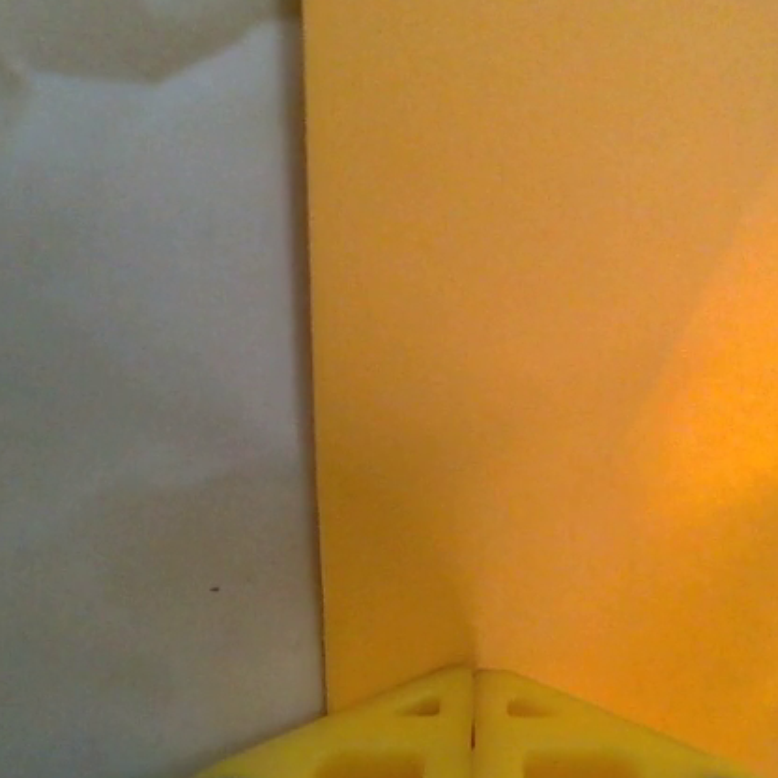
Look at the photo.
Input: Horizontal and vertical move so the jaws point at the thin bright orange paper sheet seen at 642,468 in meters? Round it. Return JSON. Positive means right and down.
Output: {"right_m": 0.02, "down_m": -0.02}
Input: Is the thin bright orange paper sheet seen at 642,468 beyond where the jaws end up after a 0.05 m advance along their pointing direction? Return JSON.
Output: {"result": false}
